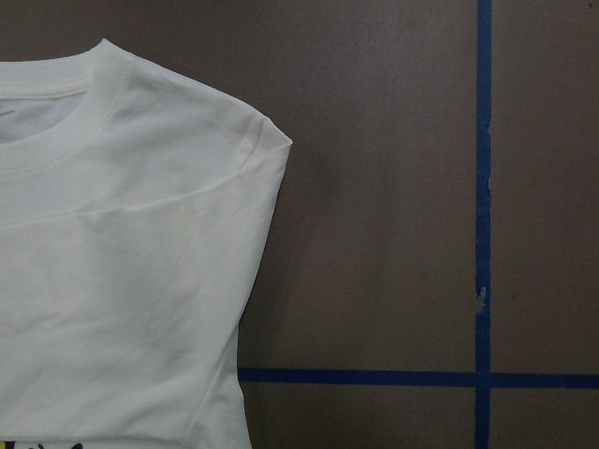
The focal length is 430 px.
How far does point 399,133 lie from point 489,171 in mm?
68

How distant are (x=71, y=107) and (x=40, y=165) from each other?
4.7 cm

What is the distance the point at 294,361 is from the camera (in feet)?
0.98

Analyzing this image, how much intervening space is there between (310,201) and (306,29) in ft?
0.41

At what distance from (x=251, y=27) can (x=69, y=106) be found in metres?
0.14

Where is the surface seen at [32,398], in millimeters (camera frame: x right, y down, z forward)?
(-183, 119, 294)

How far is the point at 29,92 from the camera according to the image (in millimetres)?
313

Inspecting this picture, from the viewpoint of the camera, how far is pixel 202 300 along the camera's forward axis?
30.2 centimetres

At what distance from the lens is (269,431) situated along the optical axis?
29.7 centimetres

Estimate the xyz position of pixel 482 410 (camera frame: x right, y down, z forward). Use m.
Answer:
(0.124, 0.128, 0.295)

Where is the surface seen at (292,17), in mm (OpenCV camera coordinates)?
(-6, -149, 313)

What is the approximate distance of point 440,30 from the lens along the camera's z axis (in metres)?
0.31

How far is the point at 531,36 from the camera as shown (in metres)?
0.31

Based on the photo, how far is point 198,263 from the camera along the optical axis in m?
0.30

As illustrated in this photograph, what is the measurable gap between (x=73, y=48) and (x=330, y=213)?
22.3 cm

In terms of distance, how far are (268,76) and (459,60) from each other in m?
0.14

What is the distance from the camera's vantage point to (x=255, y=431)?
0.30 meters

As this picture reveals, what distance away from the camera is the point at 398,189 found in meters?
0.30
